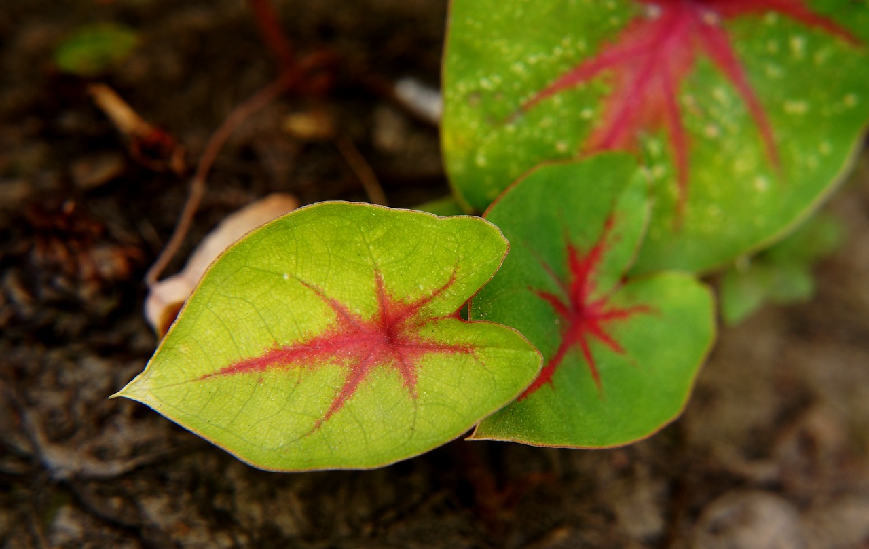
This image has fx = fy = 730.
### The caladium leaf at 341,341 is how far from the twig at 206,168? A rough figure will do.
0.07 meters.

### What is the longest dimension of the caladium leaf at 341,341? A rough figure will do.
0.05 meters.

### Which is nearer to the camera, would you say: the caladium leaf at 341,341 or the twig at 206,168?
The caladium leaf.

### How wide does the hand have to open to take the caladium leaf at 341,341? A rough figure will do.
0.03 meters.

